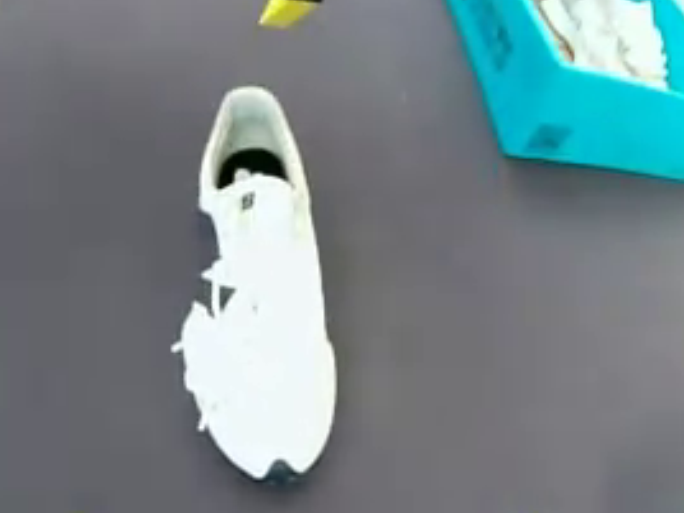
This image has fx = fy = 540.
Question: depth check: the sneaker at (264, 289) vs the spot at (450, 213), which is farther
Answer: spot at (450, 213)

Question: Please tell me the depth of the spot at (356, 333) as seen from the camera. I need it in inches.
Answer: 17.3

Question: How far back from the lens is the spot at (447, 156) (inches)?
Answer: 21.5

